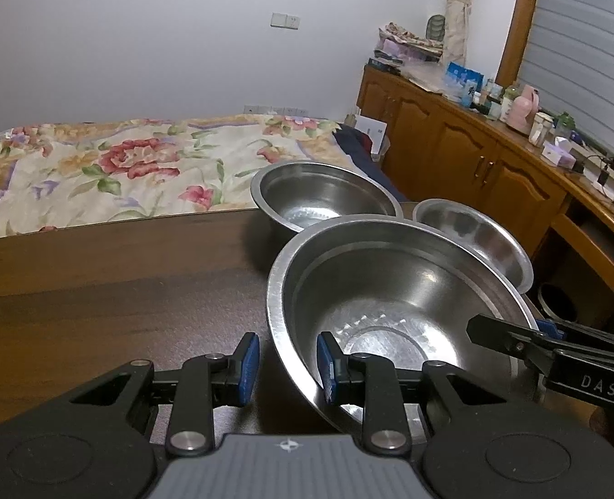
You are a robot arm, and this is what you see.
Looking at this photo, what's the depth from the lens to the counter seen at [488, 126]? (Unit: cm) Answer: 124
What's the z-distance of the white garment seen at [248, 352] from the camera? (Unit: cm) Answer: No white garment visible.
